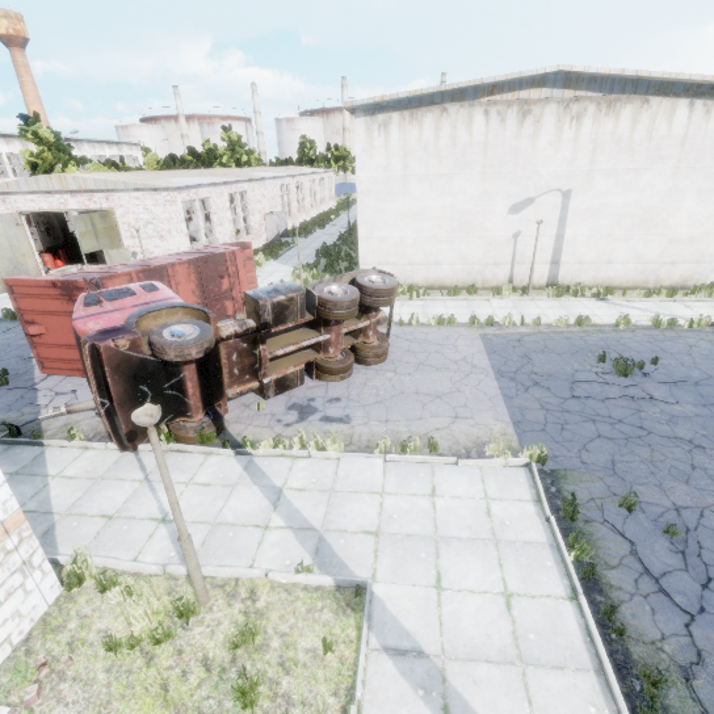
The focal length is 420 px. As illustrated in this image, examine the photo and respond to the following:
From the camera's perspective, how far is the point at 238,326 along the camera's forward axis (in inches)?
403

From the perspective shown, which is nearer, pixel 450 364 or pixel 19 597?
pixel 19 597

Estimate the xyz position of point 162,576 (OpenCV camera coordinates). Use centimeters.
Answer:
(-311, 352, 664)

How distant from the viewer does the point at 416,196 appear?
1965 centimetres

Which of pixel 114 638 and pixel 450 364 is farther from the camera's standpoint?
pixel 450 364

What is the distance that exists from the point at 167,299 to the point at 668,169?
808 inches

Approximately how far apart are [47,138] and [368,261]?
3156 cm

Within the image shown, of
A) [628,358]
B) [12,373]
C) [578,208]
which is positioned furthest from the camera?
[578,208]

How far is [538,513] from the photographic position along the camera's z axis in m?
7.50

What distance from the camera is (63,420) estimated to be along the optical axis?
1115 cm

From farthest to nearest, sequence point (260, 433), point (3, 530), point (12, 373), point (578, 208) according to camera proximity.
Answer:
point (578, 208) → point (12, 373) → point (260, 433) → point (3, 530)

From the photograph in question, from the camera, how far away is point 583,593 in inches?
232

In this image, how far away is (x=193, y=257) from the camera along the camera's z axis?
47.1 feet

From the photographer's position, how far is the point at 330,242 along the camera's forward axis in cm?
3568

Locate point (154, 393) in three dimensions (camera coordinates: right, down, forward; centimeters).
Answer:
(-451, 82, 944)

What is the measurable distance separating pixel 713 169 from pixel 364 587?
22.0 metres

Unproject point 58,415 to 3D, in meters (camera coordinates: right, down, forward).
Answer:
(-7.95, 1.58, 11.33)

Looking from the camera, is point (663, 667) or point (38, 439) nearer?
point (663, 667)

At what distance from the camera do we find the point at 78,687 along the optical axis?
522 cm

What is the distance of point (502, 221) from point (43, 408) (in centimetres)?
1891

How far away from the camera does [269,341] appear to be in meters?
11.6

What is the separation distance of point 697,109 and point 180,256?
20870mm

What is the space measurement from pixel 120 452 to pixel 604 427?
11.4 meters
